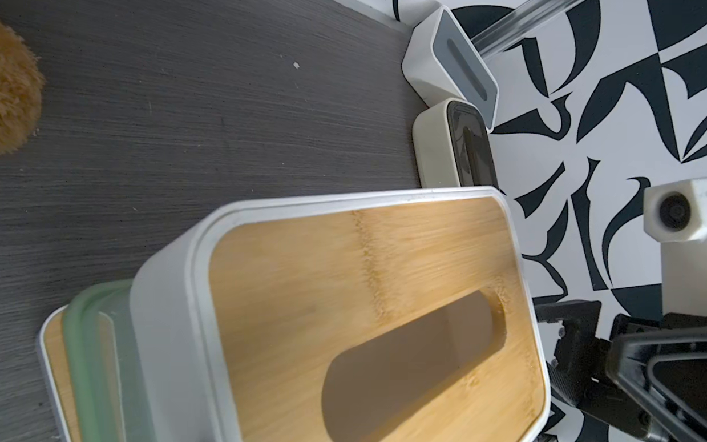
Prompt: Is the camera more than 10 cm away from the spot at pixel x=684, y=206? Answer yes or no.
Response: yes

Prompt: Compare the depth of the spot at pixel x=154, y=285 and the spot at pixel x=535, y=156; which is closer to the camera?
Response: the spot at pixel x=154, y=285

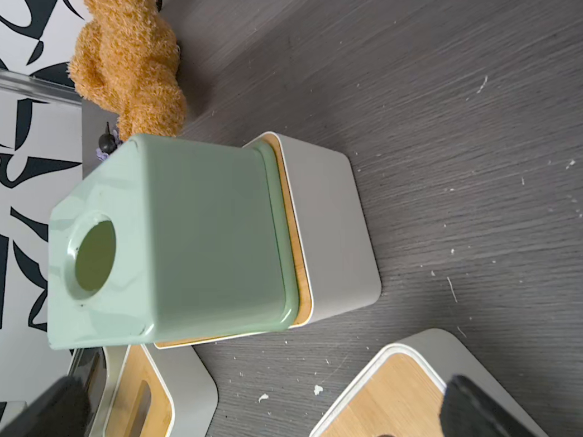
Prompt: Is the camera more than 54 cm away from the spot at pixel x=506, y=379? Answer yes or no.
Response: no

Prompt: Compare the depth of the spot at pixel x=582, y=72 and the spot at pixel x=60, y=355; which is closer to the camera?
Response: the spot at pixel x=582, y=72

